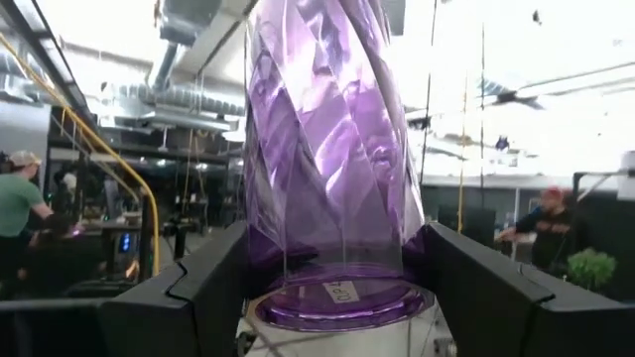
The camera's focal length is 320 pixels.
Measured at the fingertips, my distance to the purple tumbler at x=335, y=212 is 2.2 cm.
